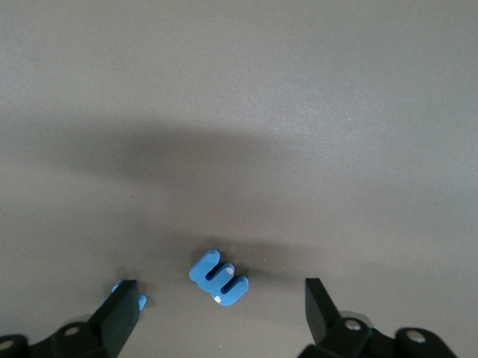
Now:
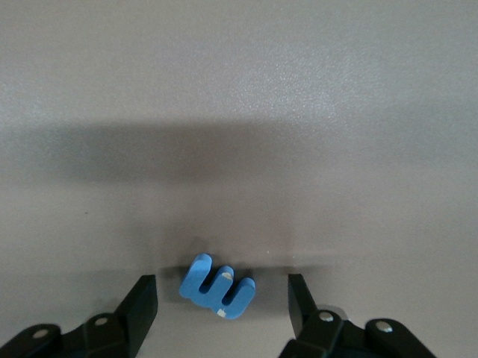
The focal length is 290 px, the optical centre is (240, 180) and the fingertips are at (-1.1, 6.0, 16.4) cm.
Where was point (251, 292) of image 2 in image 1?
[244, 288]
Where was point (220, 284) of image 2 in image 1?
[222, 276]
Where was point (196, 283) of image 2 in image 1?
[204, 271]
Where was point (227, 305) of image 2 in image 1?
[223, 294]
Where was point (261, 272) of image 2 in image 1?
[255, 274]
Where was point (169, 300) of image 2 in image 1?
[178, 279]
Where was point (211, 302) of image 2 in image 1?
[212, 288]
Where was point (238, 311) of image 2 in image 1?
[231, 300]
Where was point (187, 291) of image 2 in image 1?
[195, 275]
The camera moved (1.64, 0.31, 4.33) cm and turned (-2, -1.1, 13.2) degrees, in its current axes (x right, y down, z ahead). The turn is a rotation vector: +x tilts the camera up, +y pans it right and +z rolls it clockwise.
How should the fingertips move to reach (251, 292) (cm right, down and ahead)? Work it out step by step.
In image 1: (244, 288)
Lens distortion: small
Corrected for the turn = (244, 288) rotated by (2, 1.1, -13.2) degrees = (273, 272)
Parallax in x = 273 - 251 = 22 px
Pixels from centre = 273 - 240 = 33 px
Depth = (focal length × move right - pixels from centre × move ahead) / parallax = (290 × 1.64 - 33 × 4.33) / 22 = (475.6 - 142.89) / 22 = 332.71 / 22 = 15.1 cm
Right of the camera = (x - centre x) × depth / focal length = (251 - 240) × 15.1 / 290 = 0.6 cm
Down from the camera = (y - centre y) × depth / focal length = (292 - 180) × 15.1 / 290 = 5.8 cm
From the fingertips = (right, down, depth) - fingertips = (0.6, 5.8, 15.1) - (-1.1, 6.0, 16.4) = (1.7, -0.2, -1.3) cm
Would closing now pinch that exact spot? yes
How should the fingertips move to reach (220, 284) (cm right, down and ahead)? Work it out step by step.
In image 1: (222, 276)
Lens distortion: small
Corrected for the turn = (222, 276) rotated by (2, 1.1, -13.2) degrees = (249, 266)
Parallax in x = 249 - 220 = 29 px
Pixels from centre = 249 - 240 = 9 px
Depth = (focal length × move right - pixels from centre × move ahead) / parallax = (290 × 1.64 - 9 × 4.33) / 29 = (475.6 - 38.97) / 29 = 436.63 / 29 = 15.1 cm
Right of the camera = (x - centre x) × depth / focal length = (220 - 240) × 15.1 / 290 = -1.0 cm
Down from the camera = (y - centre y) × depth / focal length = (284 - 180) × 15.1 / 290 = 5.4 cm
From the fingertips = (right, down, depth) - fingertips = (-1.0, 5.4, 15.1) - (-1.1, 6.0, 16.4) = (0.1, -0.6, -1.3) cm
Would closing now pinch that exact spot? yes
